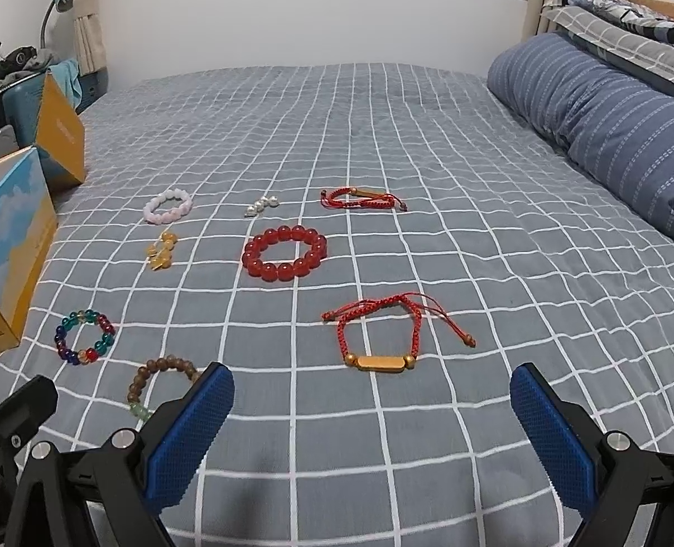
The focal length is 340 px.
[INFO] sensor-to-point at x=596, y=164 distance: 46.3 cm
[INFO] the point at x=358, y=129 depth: 64.5 cm
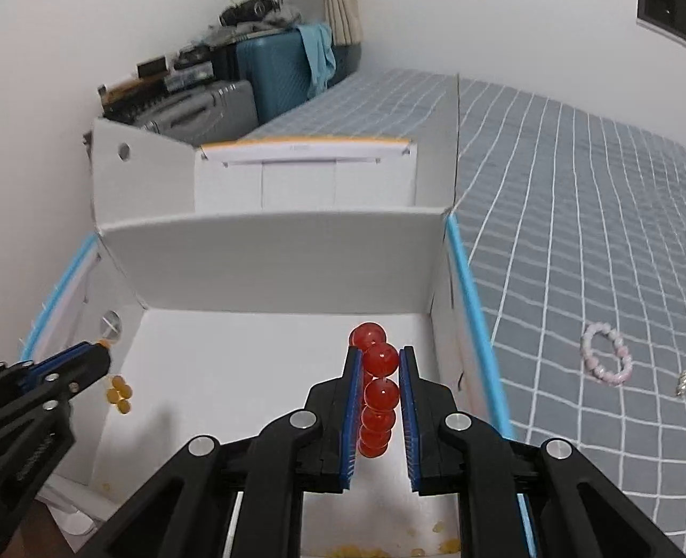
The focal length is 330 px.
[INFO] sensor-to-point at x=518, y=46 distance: 74.0 cm
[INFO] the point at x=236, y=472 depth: 6.3 cm
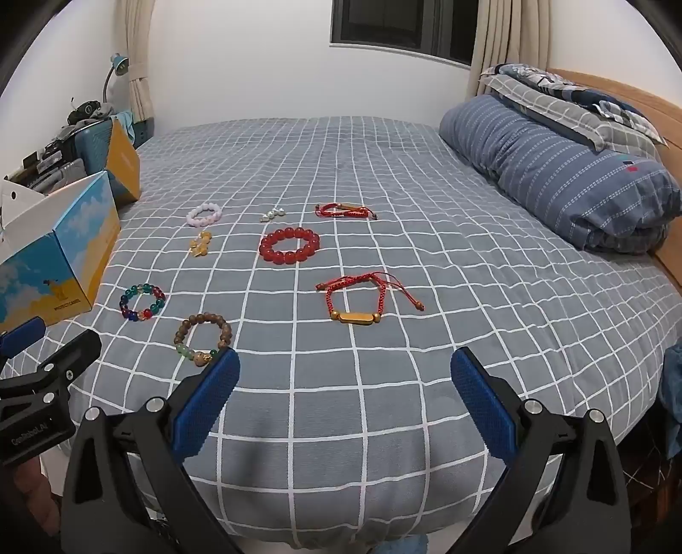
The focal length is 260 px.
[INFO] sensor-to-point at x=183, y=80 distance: 84.4 cm
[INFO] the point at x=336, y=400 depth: 17.1 cm
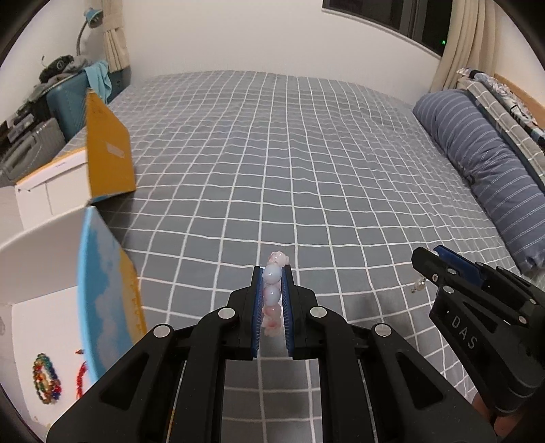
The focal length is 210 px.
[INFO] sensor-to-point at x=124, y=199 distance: 31.1 cm
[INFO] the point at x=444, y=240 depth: 30.6 cm
